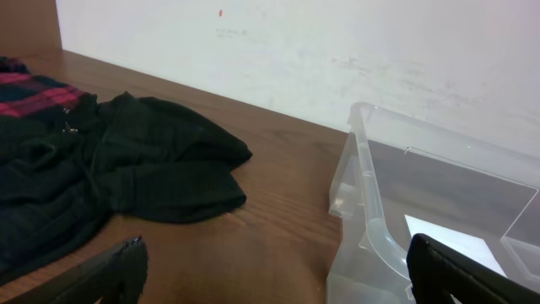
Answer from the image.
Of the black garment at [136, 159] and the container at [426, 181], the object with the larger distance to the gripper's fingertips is the container.
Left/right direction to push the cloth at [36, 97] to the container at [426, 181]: right.
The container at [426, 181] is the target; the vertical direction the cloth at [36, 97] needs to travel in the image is down.
